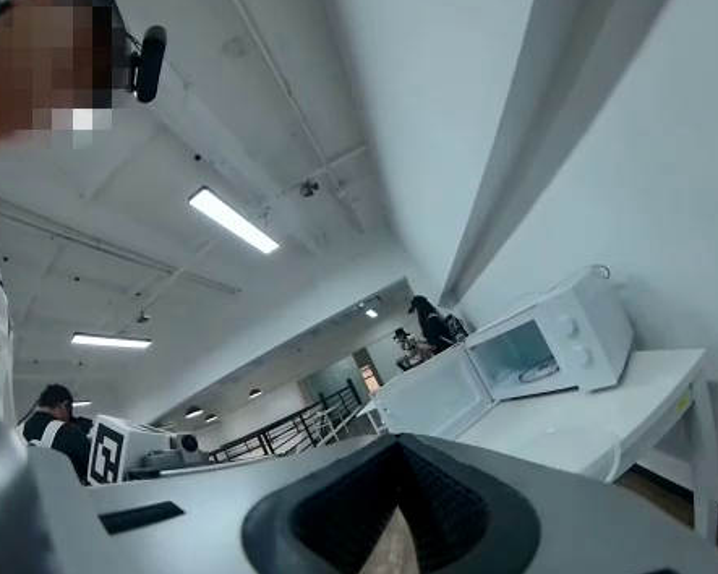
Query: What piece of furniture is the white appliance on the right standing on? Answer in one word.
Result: Table
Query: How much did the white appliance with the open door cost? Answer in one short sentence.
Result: I can't tell its price from the photo.
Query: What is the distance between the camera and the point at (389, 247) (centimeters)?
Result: 388
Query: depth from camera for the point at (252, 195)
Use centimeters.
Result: 265
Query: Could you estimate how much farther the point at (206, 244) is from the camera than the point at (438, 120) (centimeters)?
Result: 222
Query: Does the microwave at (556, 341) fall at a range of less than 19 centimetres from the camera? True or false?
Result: False
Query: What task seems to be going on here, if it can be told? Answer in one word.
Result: Unclear
